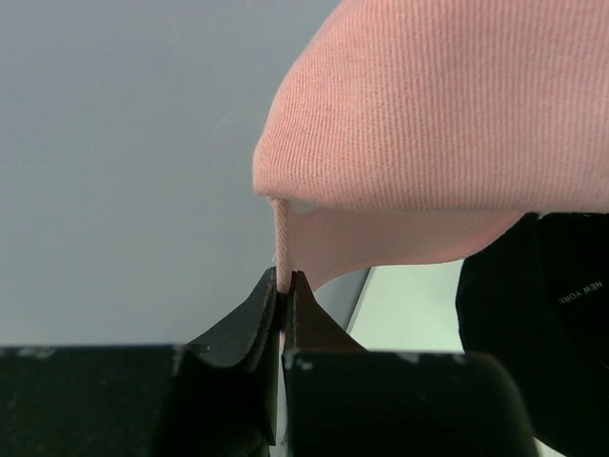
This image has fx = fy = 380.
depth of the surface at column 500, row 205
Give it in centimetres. 9.3 cm
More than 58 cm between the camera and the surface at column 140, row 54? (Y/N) N
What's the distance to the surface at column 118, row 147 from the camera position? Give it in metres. 0.310 m
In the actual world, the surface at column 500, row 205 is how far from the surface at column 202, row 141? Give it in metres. 0.306 m
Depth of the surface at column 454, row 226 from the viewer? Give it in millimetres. 175 mm
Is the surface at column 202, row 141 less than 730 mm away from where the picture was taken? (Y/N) Y
